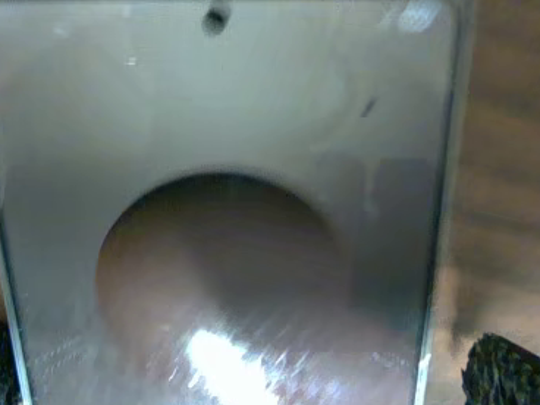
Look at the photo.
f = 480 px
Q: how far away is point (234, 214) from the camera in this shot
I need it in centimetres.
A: About 7.8 cm
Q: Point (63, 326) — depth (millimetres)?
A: About 82 mm
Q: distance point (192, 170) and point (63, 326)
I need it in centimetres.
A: About 3.7 cm
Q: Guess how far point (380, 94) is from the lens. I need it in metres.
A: About 0.074 m
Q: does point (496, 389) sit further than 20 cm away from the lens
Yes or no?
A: No
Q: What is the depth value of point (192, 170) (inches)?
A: About 3.0 in
